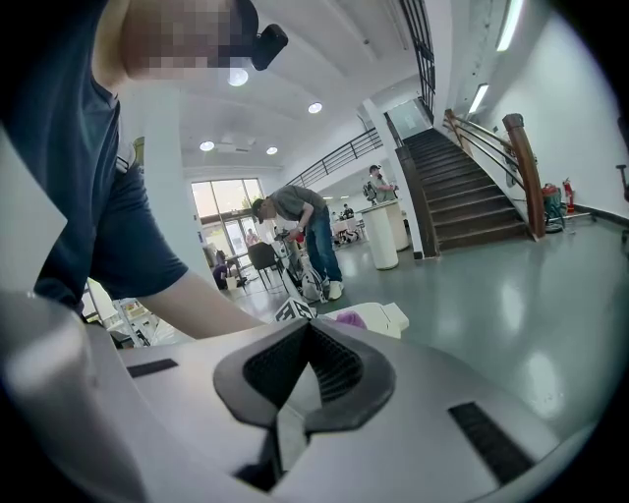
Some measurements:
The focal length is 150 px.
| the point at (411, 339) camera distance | 652 millimeters |
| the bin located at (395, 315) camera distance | 405 millimeters |
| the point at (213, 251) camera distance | 5040 millimeters |
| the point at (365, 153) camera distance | 4808 millimeters |
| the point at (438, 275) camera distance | 1075 millimeters |
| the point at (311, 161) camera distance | 6388 millimeters |
